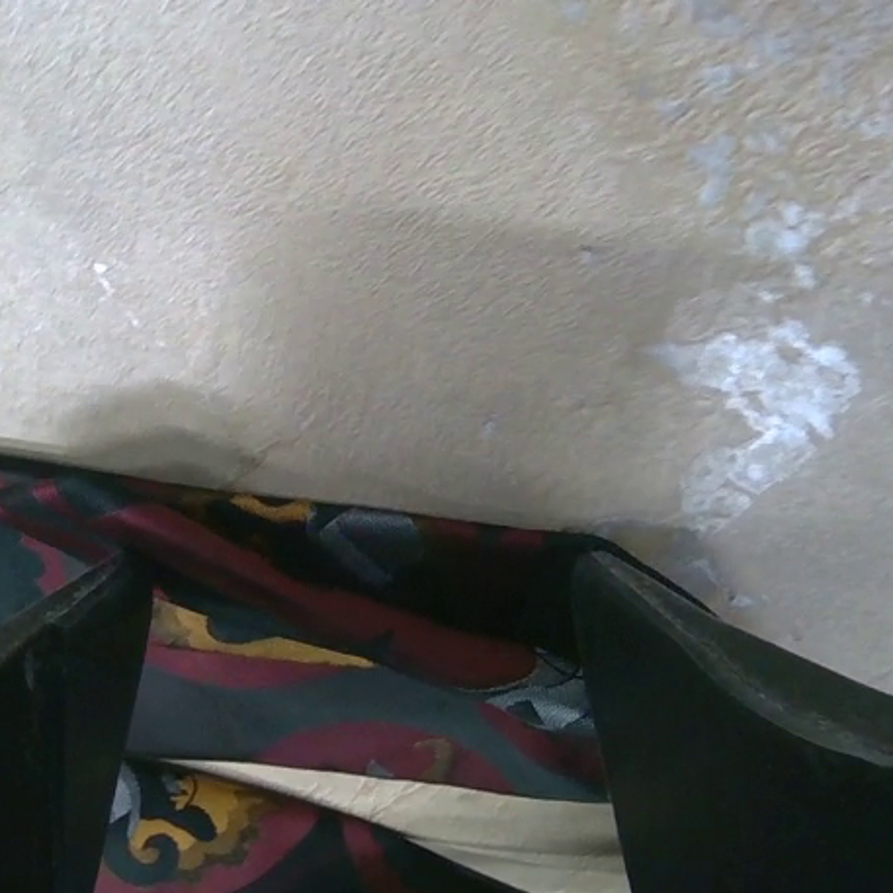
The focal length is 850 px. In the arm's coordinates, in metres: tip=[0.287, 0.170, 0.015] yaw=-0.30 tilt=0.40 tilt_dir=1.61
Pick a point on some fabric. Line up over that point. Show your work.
Fabric: pixel (362, 653)
Going straight down, the gripper lands at: (364, 554)
Offset right in the picture: about 0.000 m
Offset up in the picture: about -0.021 m
Picture right, in the arm's axes = (cos(yaw), sin(yaw)) = (cos(-0.30), sin(-0.30)) = (0.955, -0.296)
Picture up, in the arm's axes = (-sin(yaw), cos(yaw)) = (0.296, 0.955)
Move = offset right * picture right + offset up * picture up = 0.000 * (0.955, -0.296) + (-0.021) * (0.296, 0.955) = (-0.006, -0.020) m
New position = tip + move = (0.287, 0.170) + (-0.006, -0.020) = (0.281, 0.150) m
Length of the move = sqrt((-0.006)^2 + (-0.020)^2) = 0.021 m
Lined up before moving (within 0.02 m)? 0.021 >= 0.02, so no
